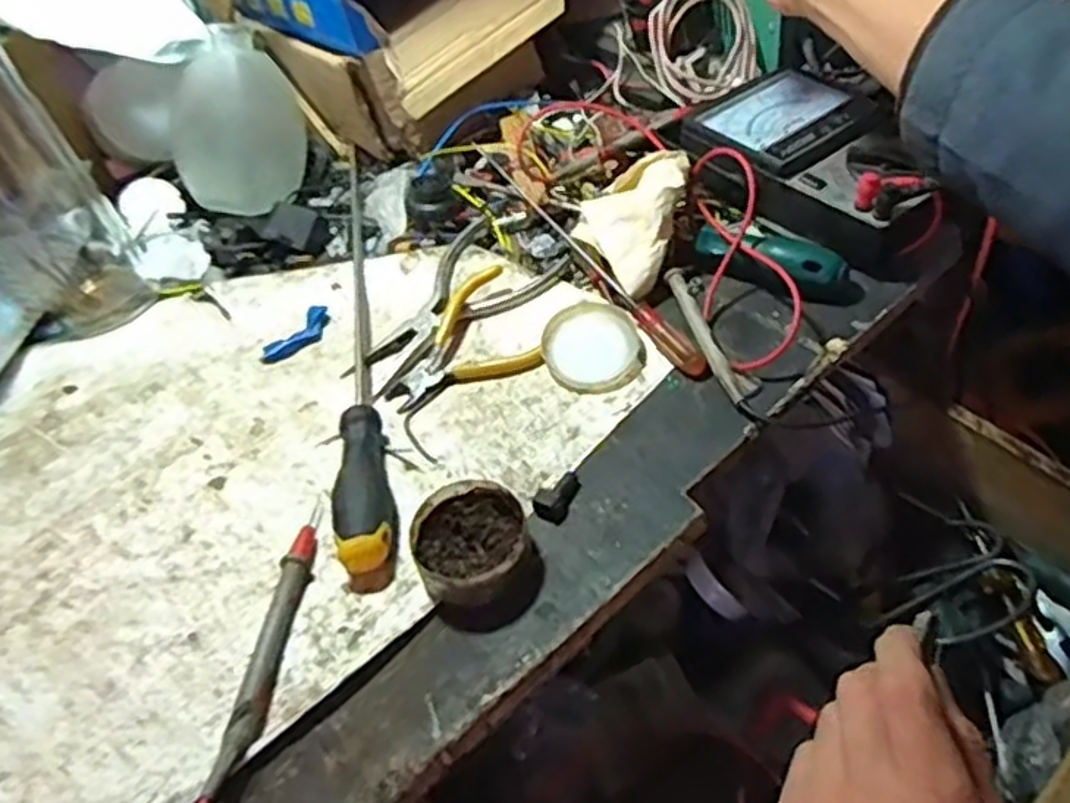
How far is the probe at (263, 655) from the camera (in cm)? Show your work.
Edges: (312, 524), (216, 802)
True span ≈ 13.4 cm
Apparent span = √((312 − 216)² + (802 − 524)²) = 294 px
Focal length ≈ 880 px
Depth = focal length × true span ÷ apparent span = 880 × 13.4 ÷ 294 = 40.1 cm
